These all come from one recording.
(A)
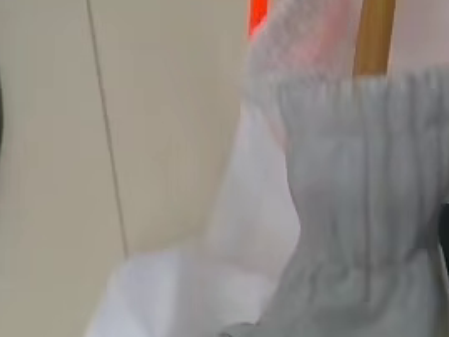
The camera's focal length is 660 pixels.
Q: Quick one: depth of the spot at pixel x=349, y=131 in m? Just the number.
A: 0.093
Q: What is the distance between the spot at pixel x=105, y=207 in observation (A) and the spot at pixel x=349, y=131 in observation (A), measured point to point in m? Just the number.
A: 0.249
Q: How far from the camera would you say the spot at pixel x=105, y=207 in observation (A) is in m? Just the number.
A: 0.328
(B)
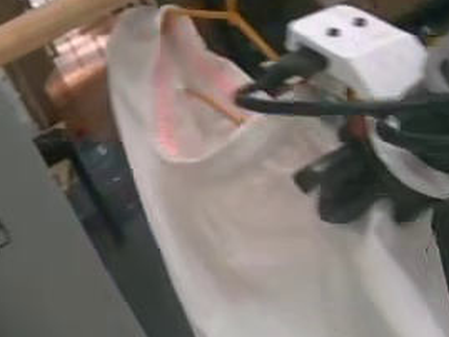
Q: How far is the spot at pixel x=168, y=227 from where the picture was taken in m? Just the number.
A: 0.459
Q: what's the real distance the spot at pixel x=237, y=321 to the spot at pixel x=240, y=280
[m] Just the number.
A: 0.029
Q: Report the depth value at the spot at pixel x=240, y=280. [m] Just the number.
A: 0.469
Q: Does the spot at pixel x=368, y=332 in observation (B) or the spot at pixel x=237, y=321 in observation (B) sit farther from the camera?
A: spot at pixel x=237, y=321 in observation (B)
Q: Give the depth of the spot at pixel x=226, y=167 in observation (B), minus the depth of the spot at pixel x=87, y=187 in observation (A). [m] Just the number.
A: 0.094
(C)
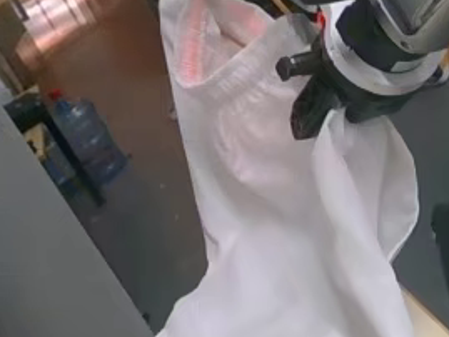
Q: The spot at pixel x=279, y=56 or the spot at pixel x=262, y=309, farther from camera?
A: spot at pixel x=262, y=309
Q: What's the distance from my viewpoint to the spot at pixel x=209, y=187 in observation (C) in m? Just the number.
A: 0.516
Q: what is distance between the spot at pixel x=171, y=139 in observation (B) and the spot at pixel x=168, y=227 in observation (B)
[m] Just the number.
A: 0.062
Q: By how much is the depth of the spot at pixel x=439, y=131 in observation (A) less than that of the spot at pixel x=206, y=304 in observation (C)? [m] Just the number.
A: 0.424
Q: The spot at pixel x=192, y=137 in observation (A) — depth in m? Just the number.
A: 0.302
